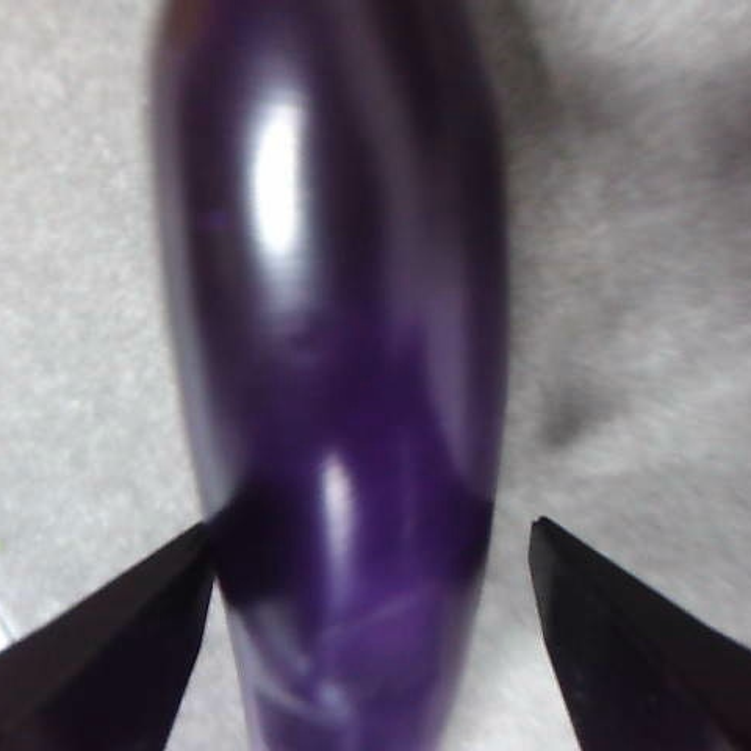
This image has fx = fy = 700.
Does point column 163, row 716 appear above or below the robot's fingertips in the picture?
Point column 163, row 716 appears below the robot's fingertips in the picture.
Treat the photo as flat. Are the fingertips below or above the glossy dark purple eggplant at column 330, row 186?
In the photo, the fingertips are below the glossy dark purple eggplant at column 330, row 186.
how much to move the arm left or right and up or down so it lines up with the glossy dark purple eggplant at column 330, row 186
0.2 inches to the left and 2.5 inches up in the gripper frame.
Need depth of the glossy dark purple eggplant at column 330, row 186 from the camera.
Maybe 3.2 inches.
